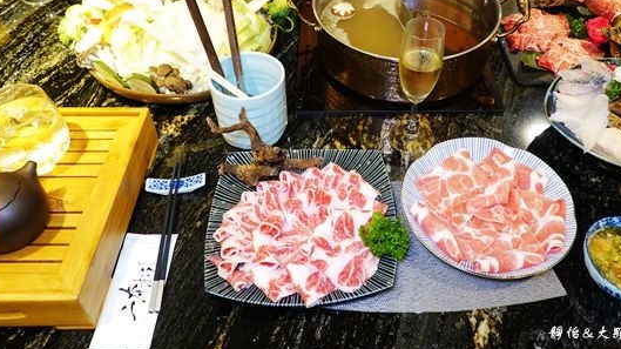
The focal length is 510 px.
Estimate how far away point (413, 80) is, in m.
0.645
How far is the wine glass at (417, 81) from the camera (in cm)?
67.7
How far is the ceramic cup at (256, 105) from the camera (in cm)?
73.3
